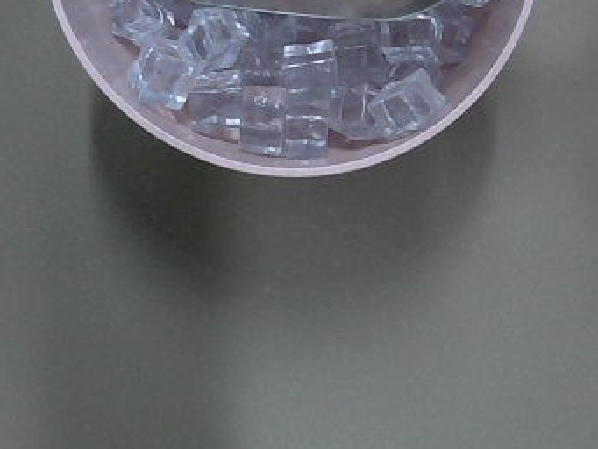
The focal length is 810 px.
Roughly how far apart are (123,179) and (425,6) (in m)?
0.175

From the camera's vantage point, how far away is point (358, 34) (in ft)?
1.169

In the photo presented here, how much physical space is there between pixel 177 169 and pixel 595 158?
0.697 feet

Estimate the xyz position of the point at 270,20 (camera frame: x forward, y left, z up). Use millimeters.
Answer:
(354, 12, 89)

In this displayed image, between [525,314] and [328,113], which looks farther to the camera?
[525,314]

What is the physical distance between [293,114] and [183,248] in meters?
0.095

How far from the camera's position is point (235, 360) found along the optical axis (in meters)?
0.404

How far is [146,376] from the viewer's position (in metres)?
0.404

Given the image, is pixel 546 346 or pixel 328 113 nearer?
pixel 328 113

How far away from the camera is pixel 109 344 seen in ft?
1.331

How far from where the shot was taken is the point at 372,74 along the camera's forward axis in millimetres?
357

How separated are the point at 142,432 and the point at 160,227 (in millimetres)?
101

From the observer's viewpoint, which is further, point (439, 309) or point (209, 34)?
point (439, 309)

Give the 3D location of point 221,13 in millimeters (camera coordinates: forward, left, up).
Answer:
(355, 33, 92)

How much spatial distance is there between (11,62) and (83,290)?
4.74 inches

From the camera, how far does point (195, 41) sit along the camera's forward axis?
35.4 cm

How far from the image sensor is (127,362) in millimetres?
405

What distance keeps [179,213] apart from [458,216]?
5.52 inches

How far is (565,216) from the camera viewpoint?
1.330ft

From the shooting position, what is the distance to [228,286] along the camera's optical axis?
40.7 cm

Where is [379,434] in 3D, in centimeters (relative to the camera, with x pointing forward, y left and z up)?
(40.0, -4.0, -10.4)
